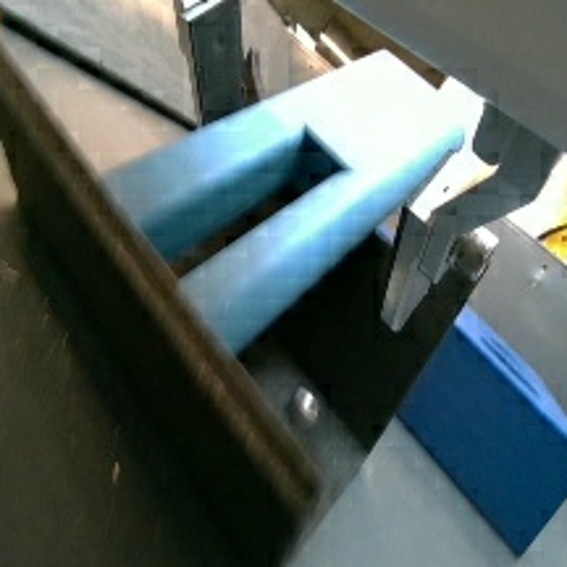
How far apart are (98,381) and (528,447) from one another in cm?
19.4

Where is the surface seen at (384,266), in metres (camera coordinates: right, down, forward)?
(0.037, -0.005, 0.151)

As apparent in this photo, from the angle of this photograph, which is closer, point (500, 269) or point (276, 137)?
point (276, 137)

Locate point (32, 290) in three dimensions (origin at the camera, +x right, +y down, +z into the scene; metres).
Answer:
(-0.068, 0.001, 0.110)

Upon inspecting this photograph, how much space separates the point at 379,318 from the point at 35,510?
0.114m

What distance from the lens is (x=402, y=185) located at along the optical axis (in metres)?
0.150

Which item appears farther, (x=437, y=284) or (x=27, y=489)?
(x=437, y=284)

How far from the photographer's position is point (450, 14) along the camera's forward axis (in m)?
0.069

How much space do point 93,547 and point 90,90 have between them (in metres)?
0.262

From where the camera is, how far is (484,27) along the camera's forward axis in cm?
6.7

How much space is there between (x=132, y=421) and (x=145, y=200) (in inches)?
1.74

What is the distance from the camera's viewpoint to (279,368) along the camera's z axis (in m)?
0.154

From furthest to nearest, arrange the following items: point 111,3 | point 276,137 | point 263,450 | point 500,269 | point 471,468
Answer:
1. point 500,269
2. point 111,3
3. point 471,468
4. point 276,137
5. point 263,450

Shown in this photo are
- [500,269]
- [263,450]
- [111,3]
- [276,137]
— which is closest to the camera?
[263,450]

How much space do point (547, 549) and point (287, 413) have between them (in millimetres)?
196

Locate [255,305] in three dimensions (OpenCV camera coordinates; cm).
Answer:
(-0.7, 0.4, 10.5)

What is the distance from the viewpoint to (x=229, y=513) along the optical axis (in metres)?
0.083

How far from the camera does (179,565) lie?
0.272 ft

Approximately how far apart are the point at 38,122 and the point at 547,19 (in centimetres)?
9.7

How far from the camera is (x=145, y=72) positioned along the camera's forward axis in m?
0.353

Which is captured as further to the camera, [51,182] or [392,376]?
[392,376]

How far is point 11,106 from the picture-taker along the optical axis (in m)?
0.091

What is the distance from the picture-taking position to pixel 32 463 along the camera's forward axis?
0.255 ft
